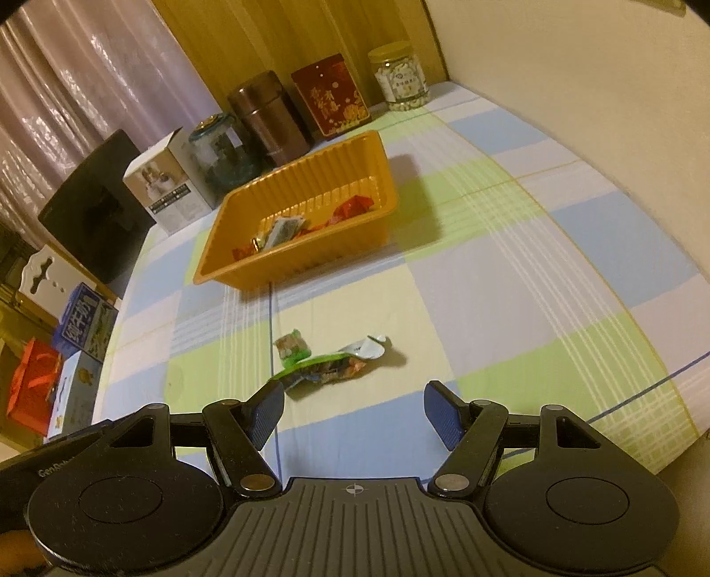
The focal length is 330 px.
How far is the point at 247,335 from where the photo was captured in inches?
15.43

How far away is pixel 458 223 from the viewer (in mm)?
366

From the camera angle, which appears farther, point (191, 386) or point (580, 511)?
point (191, 386)

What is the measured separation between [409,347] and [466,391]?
69 mm

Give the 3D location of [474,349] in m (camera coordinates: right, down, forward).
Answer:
(0.102, 0.037, 0.273)

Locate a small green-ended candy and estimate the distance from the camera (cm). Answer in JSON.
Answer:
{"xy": [291, 346], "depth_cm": 33.5}

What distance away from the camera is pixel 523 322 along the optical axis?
26.8 cm

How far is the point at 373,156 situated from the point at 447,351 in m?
0.314

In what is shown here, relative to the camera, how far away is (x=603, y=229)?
0.923ft

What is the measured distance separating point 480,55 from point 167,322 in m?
0.729

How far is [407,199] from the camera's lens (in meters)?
0.425

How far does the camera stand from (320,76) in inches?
20.47

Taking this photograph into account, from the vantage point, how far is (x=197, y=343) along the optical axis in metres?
0.419

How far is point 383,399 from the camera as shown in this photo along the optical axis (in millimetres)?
279

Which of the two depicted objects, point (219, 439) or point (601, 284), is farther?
point (601, 284)

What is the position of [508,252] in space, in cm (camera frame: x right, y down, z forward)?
(15.8, -5.6, 31.6)

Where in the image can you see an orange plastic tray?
(222, 266)

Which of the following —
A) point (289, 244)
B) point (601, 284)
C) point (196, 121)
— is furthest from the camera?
point (196, 121)

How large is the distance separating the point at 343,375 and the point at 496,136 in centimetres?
43.0
